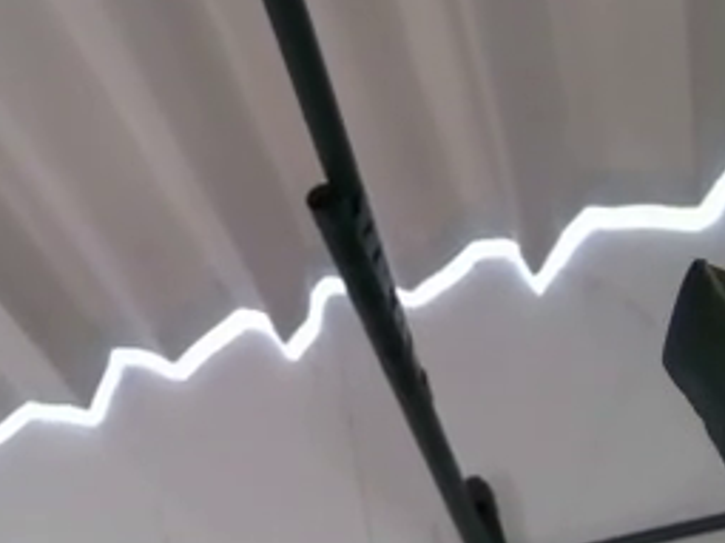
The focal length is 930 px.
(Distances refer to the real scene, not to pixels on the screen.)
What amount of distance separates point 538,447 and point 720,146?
54.2 cm

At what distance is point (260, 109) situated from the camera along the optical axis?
4.113 ft

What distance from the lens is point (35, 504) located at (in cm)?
138.8

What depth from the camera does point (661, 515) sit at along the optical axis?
117.6 centimetres

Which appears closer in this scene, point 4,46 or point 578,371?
point 4,46

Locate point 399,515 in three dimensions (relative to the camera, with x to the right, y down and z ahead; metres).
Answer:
(0.047, 0.327, 1.246)

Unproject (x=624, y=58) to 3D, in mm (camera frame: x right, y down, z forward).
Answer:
(347, -287, 1325)

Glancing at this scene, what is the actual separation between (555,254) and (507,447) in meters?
0.33

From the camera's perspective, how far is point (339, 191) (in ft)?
1.77

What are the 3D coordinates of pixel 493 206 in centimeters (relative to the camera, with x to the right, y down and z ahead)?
(19.4, -9.9, 146.8)

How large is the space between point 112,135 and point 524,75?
56.5 cm

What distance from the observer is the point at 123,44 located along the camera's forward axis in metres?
1.12

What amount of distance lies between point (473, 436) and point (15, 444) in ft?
2.43

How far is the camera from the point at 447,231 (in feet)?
4.88

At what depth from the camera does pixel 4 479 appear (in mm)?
1427

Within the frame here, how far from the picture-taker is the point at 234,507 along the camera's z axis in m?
1.31

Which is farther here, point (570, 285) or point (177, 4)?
point (570, 285)

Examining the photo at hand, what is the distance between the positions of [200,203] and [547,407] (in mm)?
568

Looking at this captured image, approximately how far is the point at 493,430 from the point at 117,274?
0.61 m

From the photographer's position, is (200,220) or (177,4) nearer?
(177,4)

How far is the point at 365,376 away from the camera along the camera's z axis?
1391 mm
